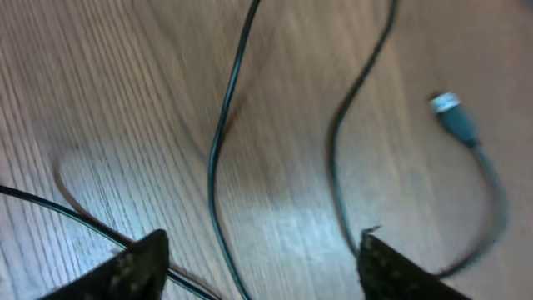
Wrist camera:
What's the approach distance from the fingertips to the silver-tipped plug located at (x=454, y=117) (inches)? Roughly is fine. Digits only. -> 5
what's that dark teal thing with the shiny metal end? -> it looks like a usb-style plug on the end of a cable.
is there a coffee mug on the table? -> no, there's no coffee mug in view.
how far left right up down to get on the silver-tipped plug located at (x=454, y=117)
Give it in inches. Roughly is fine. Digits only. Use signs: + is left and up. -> [-6, +0]
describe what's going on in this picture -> a few dark cables are lying across a brown wood-grain surface, and one of them ends in a plug on the right. two dark gripper fingers poke in from the bottom edge. the right side of the view is rather blurry.
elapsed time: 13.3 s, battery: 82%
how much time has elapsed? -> 13.3 seconds have elapsed.
